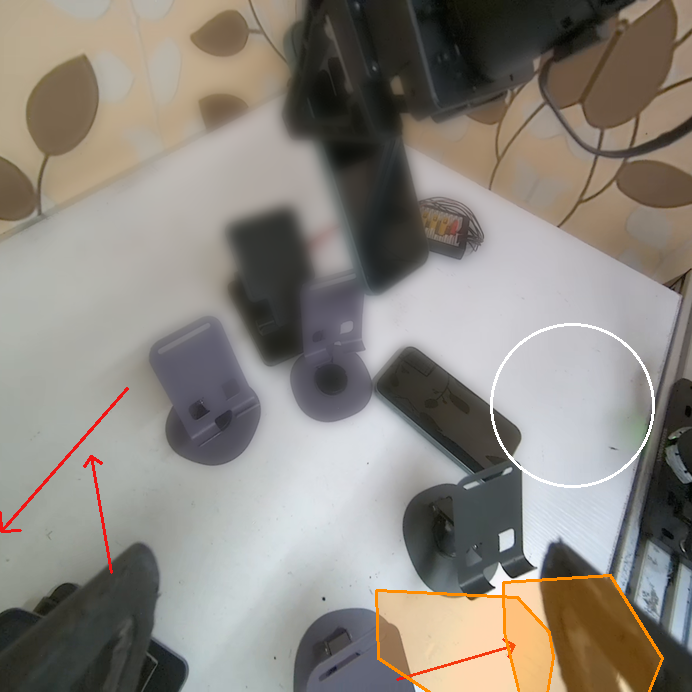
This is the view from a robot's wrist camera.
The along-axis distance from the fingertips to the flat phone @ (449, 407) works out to 26 cm.
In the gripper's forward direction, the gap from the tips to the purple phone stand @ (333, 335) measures 26 cm.
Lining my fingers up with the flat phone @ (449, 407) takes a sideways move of 10 cm right.
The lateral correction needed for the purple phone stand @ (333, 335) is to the left.
